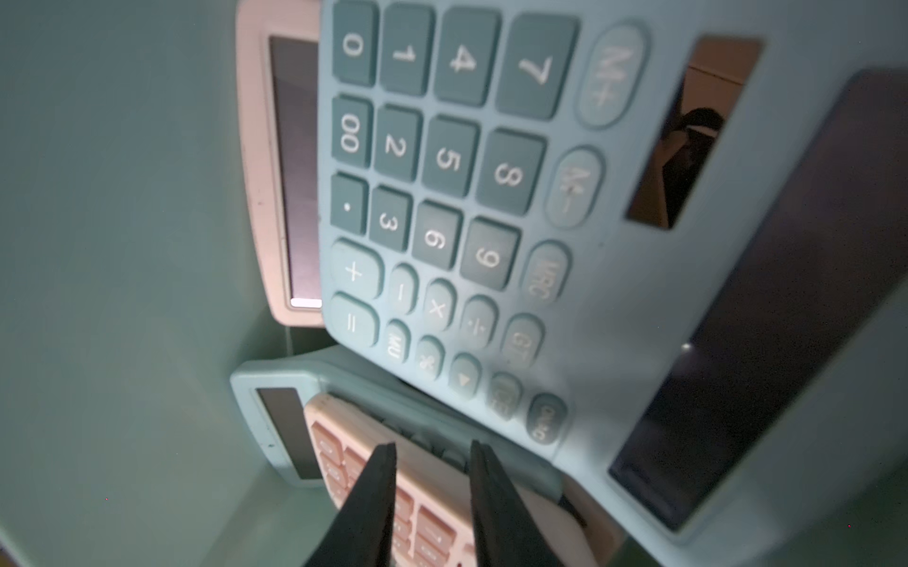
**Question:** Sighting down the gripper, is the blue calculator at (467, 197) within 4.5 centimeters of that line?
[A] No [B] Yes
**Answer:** A

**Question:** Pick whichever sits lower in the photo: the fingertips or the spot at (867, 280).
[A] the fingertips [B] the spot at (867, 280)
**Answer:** A

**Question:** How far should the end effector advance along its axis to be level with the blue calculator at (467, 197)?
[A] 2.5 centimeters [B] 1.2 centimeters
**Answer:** A

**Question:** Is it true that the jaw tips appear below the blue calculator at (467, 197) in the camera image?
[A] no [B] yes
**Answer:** B

